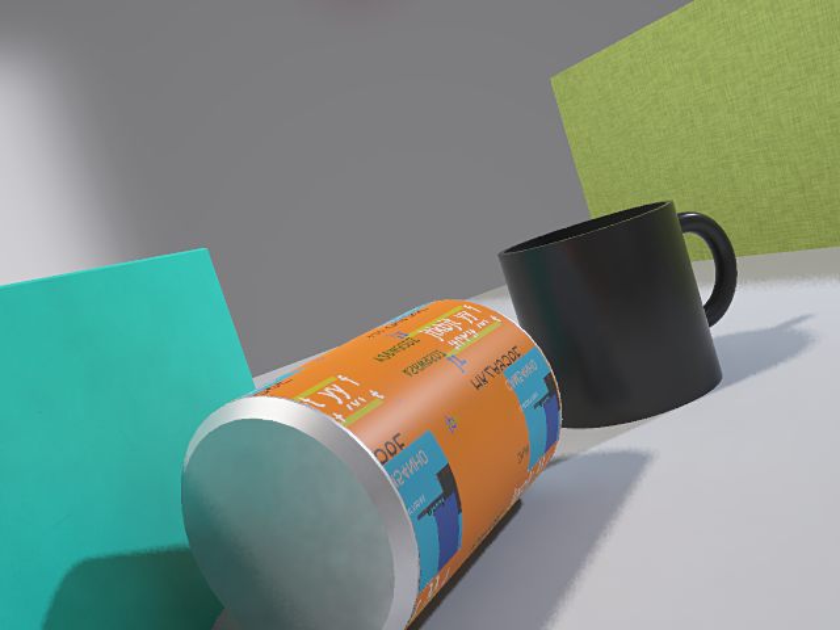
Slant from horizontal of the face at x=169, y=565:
90 deg
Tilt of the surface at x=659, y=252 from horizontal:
90 deg
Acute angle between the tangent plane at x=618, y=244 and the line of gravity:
0 deg
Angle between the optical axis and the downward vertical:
84 deg
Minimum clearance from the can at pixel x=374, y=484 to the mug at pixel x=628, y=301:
5.6 cm
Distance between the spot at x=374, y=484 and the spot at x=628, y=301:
17.1 cm
